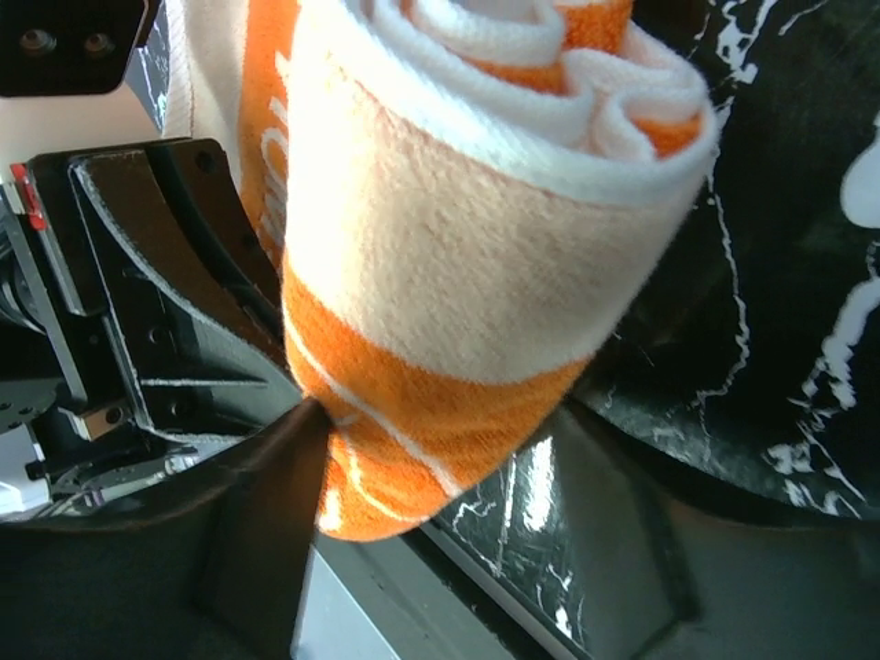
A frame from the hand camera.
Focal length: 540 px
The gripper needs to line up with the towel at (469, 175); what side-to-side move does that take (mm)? 5 right
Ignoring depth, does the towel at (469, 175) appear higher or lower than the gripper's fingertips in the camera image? higher
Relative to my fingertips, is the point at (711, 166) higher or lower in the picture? higher
